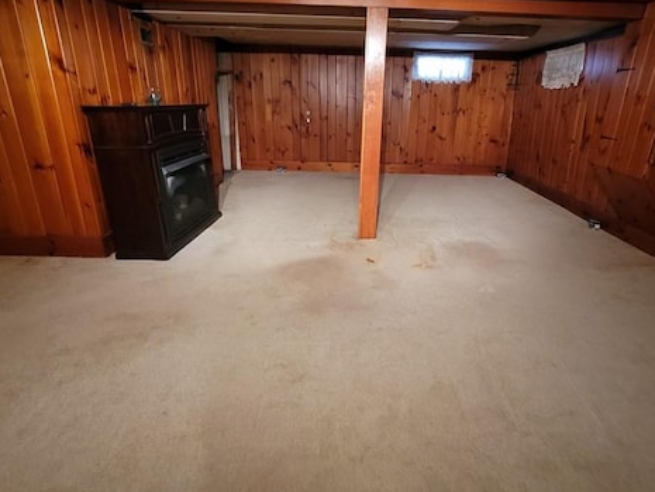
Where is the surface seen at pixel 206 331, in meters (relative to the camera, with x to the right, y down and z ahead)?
(-0.63, 0.45, 2.04)

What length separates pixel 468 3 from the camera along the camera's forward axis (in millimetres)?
2615

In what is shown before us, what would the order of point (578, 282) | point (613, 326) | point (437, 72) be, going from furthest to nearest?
point (437, 72)
point (578, 282)
point (613, 326)

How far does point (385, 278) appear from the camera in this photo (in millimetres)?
2571

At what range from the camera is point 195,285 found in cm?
254

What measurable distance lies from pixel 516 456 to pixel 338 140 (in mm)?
5296

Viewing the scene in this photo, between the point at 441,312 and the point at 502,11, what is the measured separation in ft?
7.91

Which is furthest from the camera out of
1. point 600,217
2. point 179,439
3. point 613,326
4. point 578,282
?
point 600,217

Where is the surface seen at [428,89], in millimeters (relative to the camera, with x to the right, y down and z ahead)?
(1654, -2537, 5554)

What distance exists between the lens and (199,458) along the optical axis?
1349mm

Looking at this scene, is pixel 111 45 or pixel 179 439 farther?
pixel 111 45

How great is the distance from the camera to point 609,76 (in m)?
3.26

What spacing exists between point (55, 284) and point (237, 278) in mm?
1146

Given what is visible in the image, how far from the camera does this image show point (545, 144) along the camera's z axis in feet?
15.0

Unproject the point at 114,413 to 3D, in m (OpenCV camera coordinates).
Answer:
(-0.82, 0.65, 1.56)

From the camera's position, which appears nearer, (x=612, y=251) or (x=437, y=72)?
(x=612, y=251)

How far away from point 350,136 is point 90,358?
488 cm

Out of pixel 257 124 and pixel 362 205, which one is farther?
pixel 257 124

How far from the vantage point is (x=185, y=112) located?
127 inches

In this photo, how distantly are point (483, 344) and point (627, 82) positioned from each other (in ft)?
9.92

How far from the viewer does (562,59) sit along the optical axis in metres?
4.08

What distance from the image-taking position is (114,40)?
308 cm

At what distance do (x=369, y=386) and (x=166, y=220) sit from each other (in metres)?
2.08
